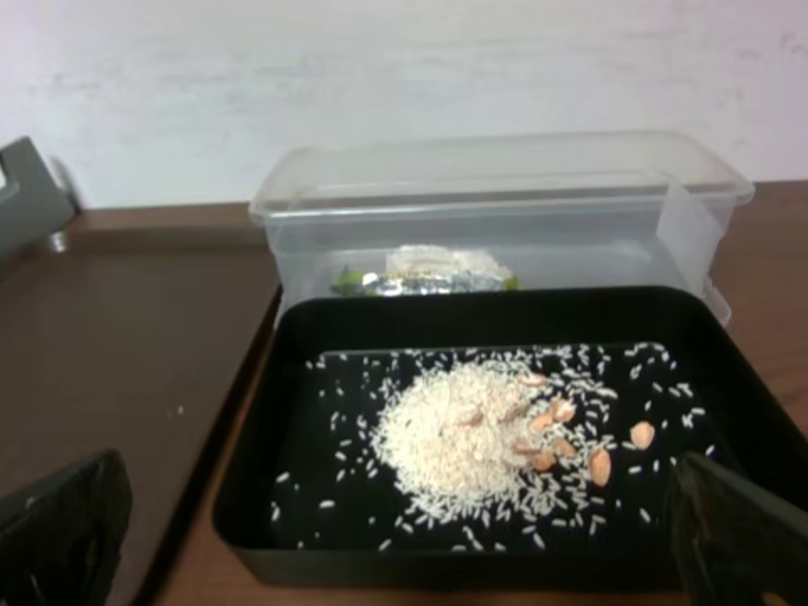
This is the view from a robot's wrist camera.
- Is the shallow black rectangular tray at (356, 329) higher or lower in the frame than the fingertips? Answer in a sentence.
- In the frame, the shallow black rectangular tray at (356, 329) appears higher than the fingertips.
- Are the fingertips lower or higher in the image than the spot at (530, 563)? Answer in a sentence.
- The fingertips are higher in the image.
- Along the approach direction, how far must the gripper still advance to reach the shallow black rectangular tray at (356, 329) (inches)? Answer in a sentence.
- Only counting the approach direction, the shallow black rectangular tray is forward of the fingertip plane by 10.5 inches.
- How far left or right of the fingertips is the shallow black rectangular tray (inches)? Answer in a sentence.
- Lining my fingers up with the shallow black rectangular tray takes a sideways move of 1.0 inches to the left.
